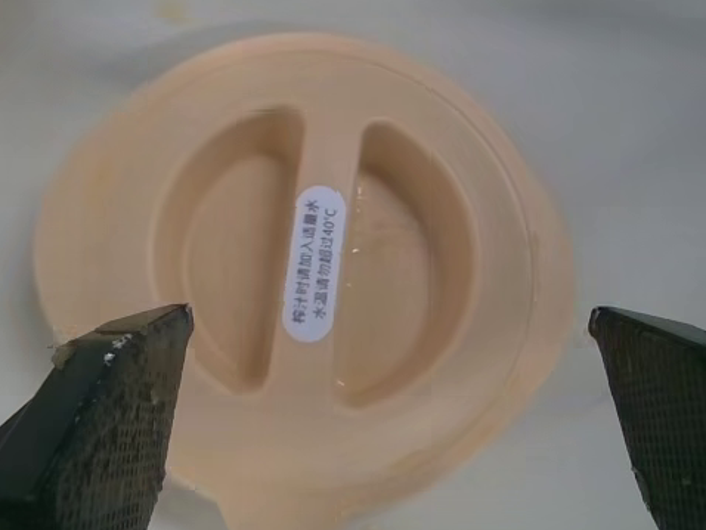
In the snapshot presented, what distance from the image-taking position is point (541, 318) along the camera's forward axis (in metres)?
0.15

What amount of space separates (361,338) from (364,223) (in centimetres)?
3.4

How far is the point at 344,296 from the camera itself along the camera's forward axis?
0.538 feet

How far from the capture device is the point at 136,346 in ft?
0.25

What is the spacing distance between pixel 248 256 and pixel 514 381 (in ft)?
0.25

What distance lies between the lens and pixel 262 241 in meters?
0.16

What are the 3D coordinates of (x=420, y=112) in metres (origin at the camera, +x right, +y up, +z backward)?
(0.018, 0.041, -0.160)

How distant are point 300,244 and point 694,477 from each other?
9.5cm

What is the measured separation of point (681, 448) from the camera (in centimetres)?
7.7

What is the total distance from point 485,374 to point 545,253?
39 mm

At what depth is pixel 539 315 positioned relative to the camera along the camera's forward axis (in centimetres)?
15.4

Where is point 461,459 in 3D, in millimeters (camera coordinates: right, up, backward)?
(26, -47, -140)

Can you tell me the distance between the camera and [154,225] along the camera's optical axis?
147 millimetres

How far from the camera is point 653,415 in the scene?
8.4 centimetres

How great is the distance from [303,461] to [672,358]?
0.278ft

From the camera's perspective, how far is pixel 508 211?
161 millimetres

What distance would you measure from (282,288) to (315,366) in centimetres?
2.1

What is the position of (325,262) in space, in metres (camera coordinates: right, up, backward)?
(-0.007, 0.001, -0.144)
